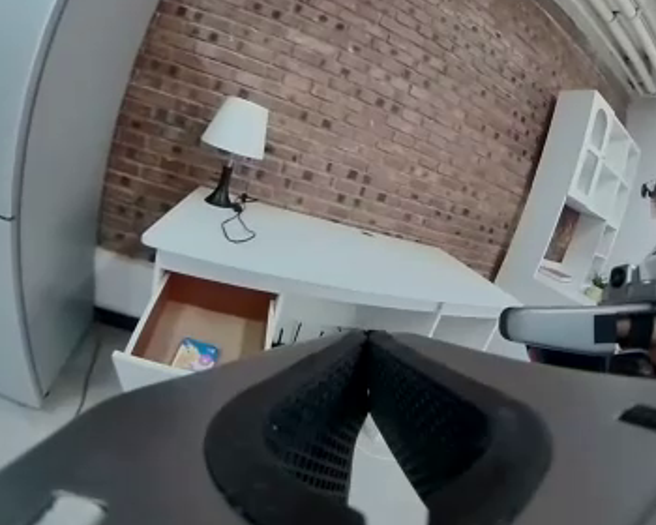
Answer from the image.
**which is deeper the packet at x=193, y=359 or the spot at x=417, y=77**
The spot at x=417, y=77.

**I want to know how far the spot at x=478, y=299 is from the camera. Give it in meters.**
About 0.899 meters.

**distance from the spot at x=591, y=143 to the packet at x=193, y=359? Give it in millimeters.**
About 2135 millimeters.

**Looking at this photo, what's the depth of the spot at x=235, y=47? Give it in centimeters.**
About 89.2 centimeters.

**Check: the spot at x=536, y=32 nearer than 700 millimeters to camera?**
No.

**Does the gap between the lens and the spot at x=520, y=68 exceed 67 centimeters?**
Yes.

